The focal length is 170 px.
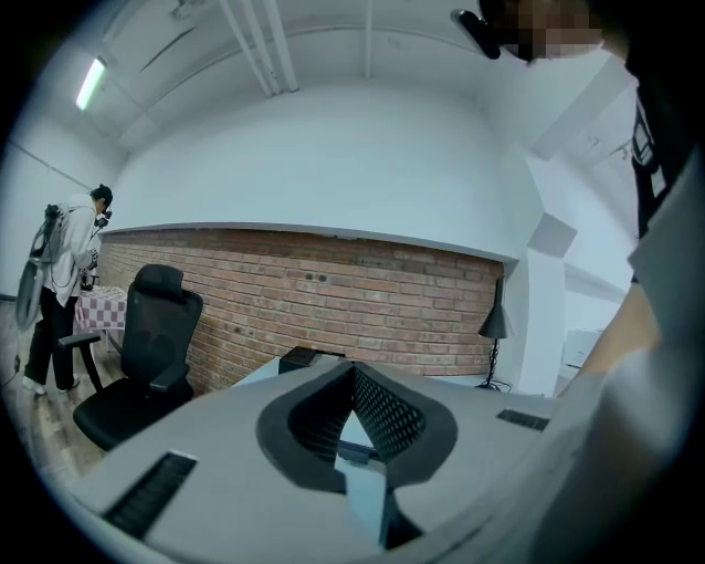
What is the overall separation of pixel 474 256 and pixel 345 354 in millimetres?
882

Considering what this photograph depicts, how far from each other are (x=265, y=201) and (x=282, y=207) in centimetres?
10.9

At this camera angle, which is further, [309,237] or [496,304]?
[309,237]

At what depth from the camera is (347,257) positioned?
83.6cm

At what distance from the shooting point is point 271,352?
0.788 meters

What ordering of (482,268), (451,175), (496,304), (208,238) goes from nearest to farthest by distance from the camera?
1. (496,304)
2. (451,175)
3. (482,268)
4. (208,238)

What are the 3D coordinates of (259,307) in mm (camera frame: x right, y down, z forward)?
(-498, 140, 817)

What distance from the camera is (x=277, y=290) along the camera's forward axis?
826mm

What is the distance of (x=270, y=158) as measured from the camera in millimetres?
775

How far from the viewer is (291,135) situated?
0.795 meters

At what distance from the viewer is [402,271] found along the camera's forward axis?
81.9 centimetres

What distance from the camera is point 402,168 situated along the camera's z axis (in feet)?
2.435

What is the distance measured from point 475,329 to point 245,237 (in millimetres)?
1400

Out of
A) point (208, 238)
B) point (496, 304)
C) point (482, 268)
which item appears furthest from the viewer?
point (208, 238)

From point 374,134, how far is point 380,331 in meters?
1.107

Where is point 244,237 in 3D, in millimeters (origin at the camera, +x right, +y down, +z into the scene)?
(-639, -264, 868)

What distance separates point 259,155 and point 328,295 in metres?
0.951

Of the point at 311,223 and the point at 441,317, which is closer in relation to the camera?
the point at 311,223

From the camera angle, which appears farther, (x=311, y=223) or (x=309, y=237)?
(x=309, y=237)

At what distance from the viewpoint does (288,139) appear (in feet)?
2.591

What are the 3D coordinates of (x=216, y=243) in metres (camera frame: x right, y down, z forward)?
(-0.870, -0.240, 0.872)

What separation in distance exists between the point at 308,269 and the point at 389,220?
0.460 metres

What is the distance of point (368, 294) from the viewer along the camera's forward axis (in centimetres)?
81.1
